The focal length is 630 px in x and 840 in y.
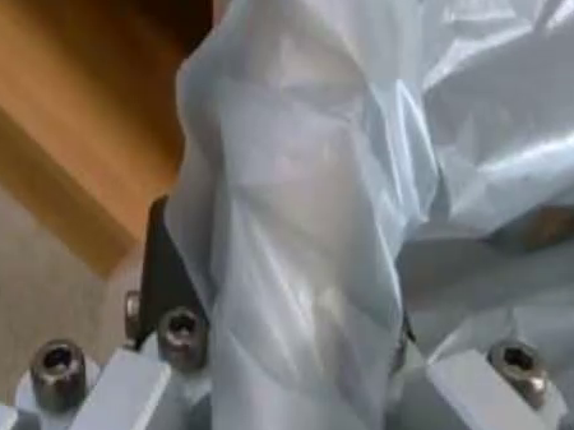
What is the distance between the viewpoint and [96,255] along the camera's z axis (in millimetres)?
496

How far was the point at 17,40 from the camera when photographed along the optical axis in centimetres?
43.1

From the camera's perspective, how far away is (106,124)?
0.483m

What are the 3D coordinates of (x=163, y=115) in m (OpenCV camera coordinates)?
(-0.109, -0.067, 0.545)

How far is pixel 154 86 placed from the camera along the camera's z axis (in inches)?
21.55

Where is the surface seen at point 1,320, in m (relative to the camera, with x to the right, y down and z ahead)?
(-0.203, 0.057, 0.426)

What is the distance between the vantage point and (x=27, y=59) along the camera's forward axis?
434mm

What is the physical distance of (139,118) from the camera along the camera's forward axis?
1.702 ft

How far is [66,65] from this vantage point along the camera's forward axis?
1.530ft

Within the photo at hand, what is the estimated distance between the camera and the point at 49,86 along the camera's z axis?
1.459 ft

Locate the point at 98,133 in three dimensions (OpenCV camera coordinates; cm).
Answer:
(-14.7, -4.8, 47.2)

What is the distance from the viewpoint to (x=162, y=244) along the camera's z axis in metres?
0.121
